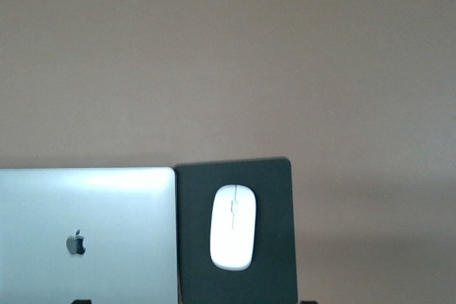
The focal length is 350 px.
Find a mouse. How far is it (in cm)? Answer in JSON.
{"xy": [234, 202], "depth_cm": 46.8}
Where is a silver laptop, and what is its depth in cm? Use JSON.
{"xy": [71, 234], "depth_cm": 50.7}
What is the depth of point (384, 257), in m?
0.464
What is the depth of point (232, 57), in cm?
47.2
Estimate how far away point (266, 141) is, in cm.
47.4
